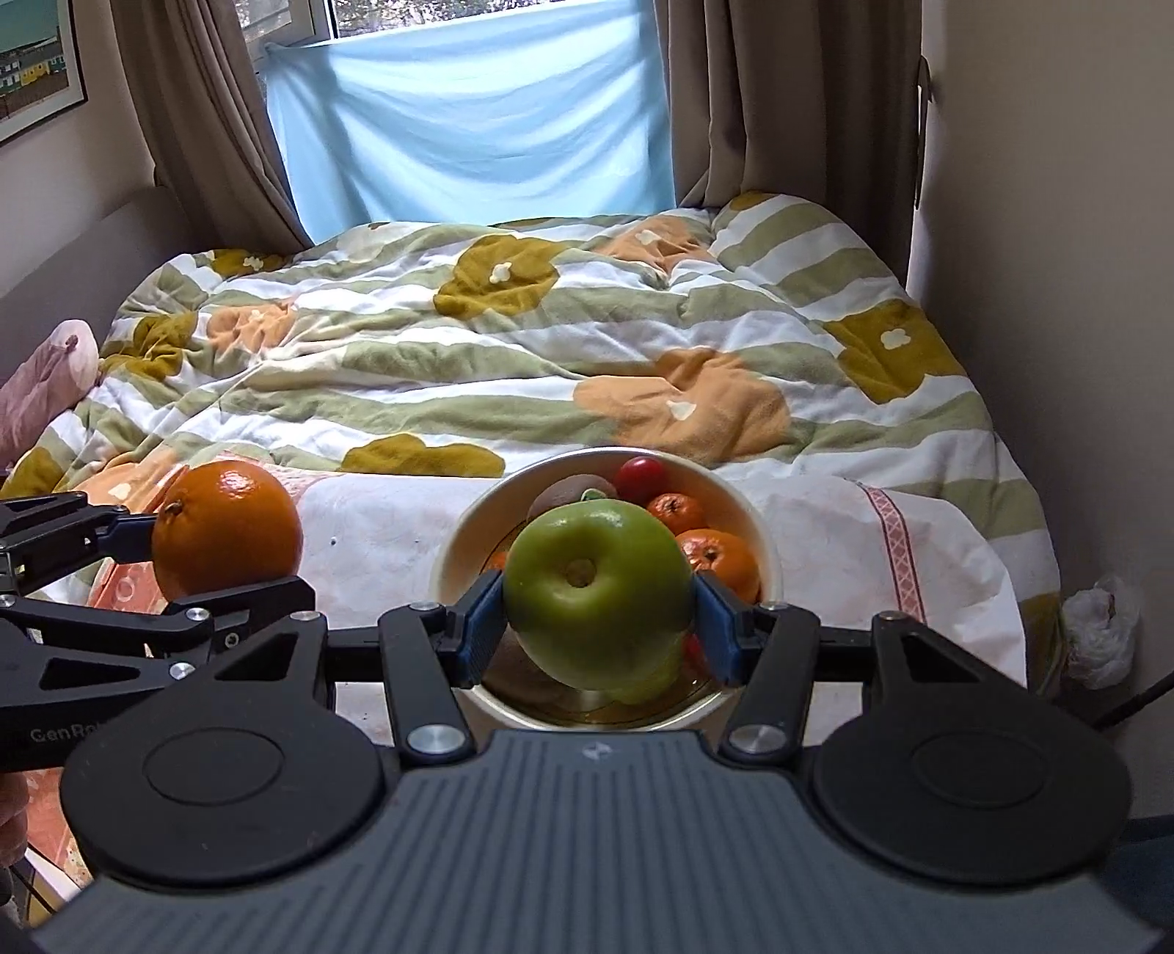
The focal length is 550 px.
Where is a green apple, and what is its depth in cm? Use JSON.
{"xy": [596, 577], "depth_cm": 12.1}
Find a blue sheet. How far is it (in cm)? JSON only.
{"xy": [532, 111], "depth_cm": 124.5}
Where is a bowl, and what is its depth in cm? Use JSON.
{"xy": [515, 693], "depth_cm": 25.5}
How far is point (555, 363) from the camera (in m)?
0.81
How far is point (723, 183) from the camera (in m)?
1.09
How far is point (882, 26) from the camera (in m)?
0.81
